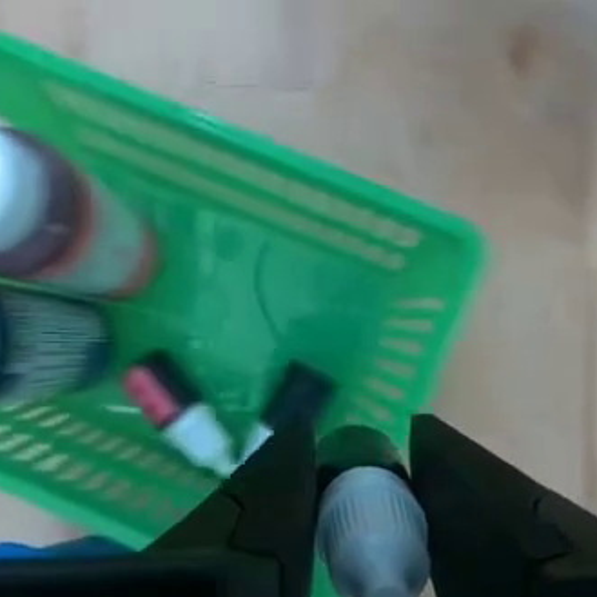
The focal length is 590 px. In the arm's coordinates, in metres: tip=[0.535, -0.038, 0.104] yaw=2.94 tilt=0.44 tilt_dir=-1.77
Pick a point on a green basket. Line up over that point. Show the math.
Green basket: pixel (322, 271)
Going straight down, the gripper lands at: (362, 435)
Error right in the image ≈ -0.006 m
Error up in the image ≈ 0.050 m
Image right, in the arm's axes = (cos(yaw), sin(yaw)) = (cos(2.94), sin(2.94)) = (-0.980, 0.200)
Image up, in the arm's axes = (-sin(yaw), cos(yaw)) = (-0.200, -0.980)
Move = error right × image right + error up × image up = -0.006 × (-0.980, 0.200) + 0.050 × (-0.200, -0.980) = (-0.004, -0.050) m
New position = tip + move = (0.535, -0.038) + (-0.004, -0.050) = (0.531, -0.088) m
Distance to move = √((-0.004)² + (-0.050)²) = 0.050 m
Lined up to begin with (within 0.02 m)? 0.050 ≥ 0.02, so no
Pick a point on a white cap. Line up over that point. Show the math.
White cap: pixel (372, 527)
Going straight down, the gripper lands at: (362, 435)
Error right in the image ≈ -0.001 m
Error up in the image ≈ -0.010 m
Image right, in the arm's axes = (cos(yaw), sin(yaw)) = (cos(2.94), sin(2.94)) = (-0.980, 0.200)
Image up, in the arm's axes = (-sin(yaw), cos(yaw)) = (-0.200, -0.980)
Move = error right × image right + error up × image up = -0.001 × (-0.980, 0.200) + (-0.010) × (-0.200, -0.980) = (0.003, 0.010) m
New position = tip + move = (0.535, -0.038) + (0.003, 0.010) = (0.538, -0.028) m
Distance to move = √(0.003² + 0.010²) = 0.010 m
Lined up to begin with (within 0.02 m)? 0.010 < 0.02, so yes
